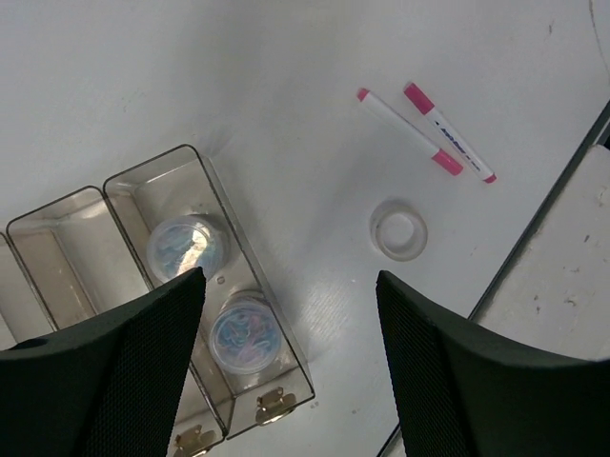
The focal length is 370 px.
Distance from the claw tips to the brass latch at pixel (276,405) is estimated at 22 centimetres.
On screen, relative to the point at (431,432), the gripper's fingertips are higher.
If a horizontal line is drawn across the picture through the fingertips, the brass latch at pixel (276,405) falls below it.
